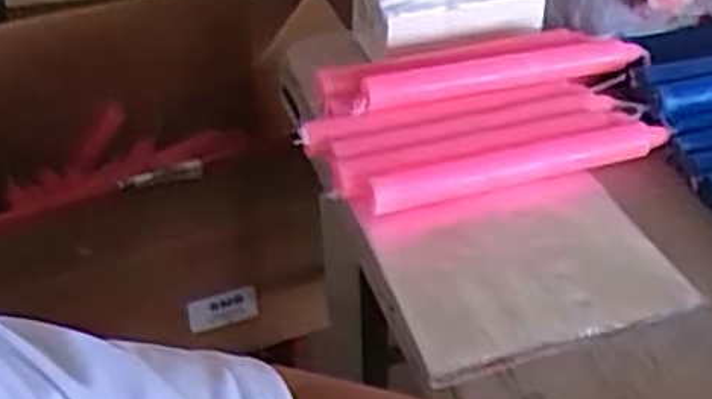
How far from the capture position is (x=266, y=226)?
1.036 m

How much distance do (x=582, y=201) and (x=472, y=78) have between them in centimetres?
11.9

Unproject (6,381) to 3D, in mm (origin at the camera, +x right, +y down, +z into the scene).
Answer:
(-98, 51, 270)

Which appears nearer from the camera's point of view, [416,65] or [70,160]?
[416,65]

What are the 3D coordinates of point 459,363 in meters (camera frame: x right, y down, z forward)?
(0.053, 0.084, 0.489)

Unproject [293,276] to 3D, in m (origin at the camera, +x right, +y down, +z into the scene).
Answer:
(-0.072, 0.090, 1.112)

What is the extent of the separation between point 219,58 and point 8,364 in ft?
3.027

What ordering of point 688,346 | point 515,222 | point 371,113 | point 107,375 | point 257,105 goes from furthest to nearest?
1. point 257,105
2. point 371,113
3. point 515,222
4. point 688,346
5. point 107,375

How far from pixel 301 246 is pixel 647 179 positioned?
0.498 metres

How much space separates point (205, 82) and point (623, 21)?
56.9 cm

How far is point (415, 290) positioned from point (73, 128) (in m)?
0.767

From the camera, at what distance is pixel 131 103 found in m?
1.160

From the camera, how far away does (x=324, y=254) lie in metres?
1.076

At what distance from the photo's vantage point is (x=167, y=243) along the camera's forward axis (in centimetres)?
105.8

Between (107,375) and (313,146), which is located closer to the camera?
(107,375)

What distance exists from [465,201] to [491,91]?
0.093 metres

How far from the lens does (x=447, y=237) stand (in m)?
0.569

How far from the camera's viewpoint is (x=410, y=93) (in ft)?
2.128

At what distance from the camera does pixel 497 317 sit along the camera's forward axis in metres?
0.518

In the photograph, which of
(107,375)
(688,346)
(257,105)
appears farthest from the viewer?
(257,105)

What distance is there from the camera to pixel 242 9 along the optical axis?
1.168m

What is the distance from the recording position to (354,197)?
1.955 feet
